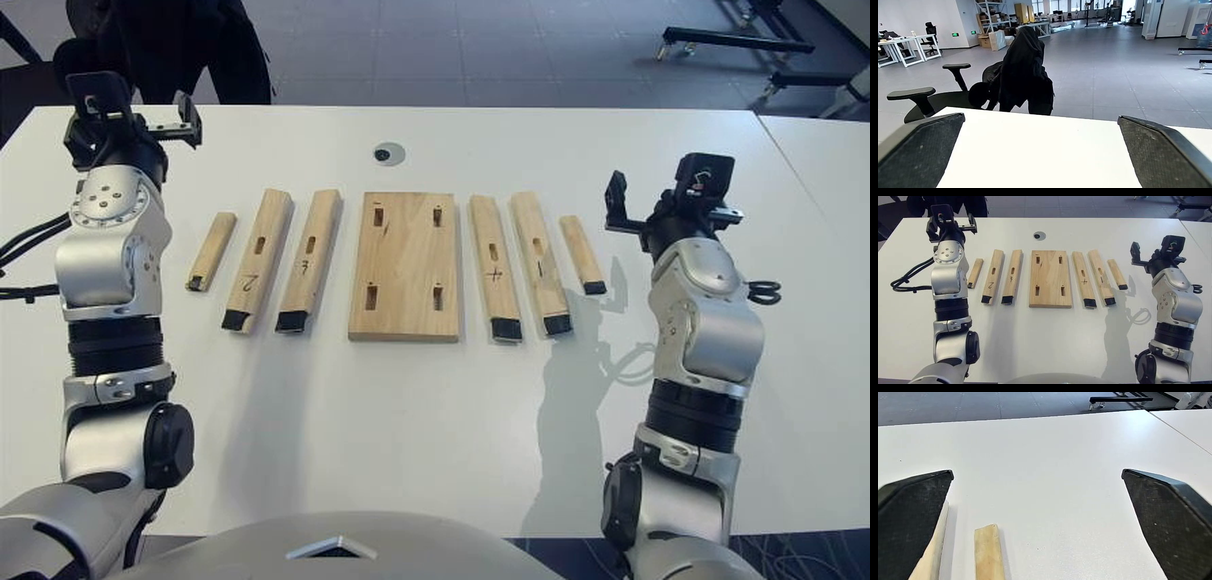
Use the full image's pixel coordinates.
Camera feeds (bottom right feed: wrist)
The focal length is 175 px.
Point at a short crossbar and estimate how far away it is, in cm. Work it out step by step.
Location: (990, 562)
Opposite edges: (975, 561), (1002, 560)
Apparent size = sqrt((1002 - 975)^2 + (561 - 560)^2) = 27 px
Actual size ≈ 2.7 cm
Distance from the camera = focal length * actual size / apparent size = 175 * 2.7 / 27 = 17.5 cm
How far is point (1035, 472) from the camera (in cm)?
28.4
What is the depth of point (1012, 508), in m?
0.231
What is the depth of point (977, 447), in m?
0.331
